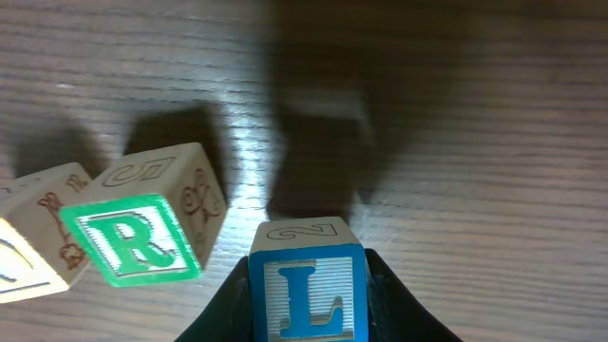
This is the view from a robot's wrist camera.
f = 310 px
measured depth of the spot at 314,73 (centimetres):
9
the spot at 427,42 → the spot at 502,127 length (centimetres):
4
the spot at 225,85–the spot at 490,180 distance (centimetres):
9
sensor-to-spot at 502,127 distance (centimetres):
9
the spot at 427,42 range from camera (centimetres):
8
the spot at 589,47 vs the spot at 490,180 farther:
spot at 490,180
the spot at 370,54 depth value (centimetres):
8
